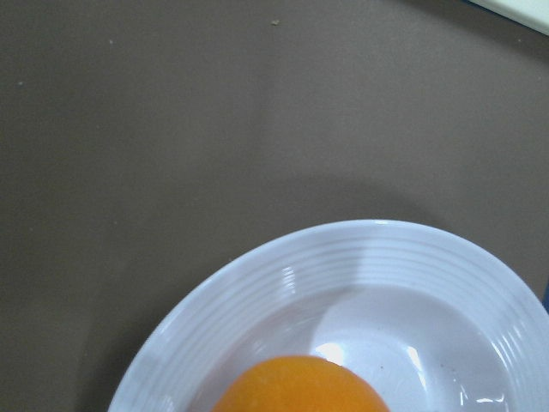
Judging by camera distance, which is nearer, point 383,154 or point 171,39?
point 171,39

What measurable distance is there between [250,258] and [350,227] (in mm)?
43

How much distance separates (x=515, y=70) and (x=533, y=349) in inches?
5.68

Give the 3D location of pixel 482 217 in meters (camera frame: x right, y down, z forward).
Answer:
(0.114, 0.005, 0.218)

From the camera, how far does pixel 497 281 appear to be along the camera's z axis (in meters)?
0.181

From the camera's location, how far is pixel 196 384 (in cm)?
16.1

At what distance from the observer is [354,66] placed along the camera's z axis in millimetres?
198

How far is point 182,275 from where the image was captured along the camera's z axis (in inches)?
7.40

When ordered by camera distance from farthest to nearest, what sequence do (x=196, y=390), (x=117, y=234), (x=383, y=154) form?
(x=383, y=154)
(x=117, y=234)
(x=196, y=390)

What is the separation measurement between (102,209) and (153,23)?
0.284 ft

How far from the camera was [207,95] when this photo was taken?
185 millimetres

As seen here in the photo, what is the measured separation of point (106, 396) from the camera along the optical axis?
18.3cm

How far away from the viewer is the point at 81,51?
0.569ft

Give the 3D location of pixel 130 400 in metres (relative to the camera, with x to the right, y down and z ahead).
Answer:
(-0.055, 0.073, 0.151)

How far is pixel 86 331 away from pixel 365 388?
0.124m

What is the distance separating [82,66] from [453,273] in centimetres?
18.7

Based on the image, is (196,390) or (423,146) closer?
(196,390)

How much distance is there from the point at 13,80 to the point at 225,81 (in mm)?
90

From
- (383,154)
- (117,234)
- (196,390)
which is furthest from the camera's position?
(383,154)

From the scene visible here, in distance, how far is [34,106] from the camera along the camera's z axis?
172 millimetres

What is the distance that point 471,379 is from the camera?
0.198m

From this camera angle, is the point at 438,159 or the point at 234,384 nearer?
the point at 234,384

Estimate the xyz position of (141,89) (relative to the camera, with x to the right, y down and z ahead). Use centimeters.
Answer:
(-6.0, -5.3, 18.0)
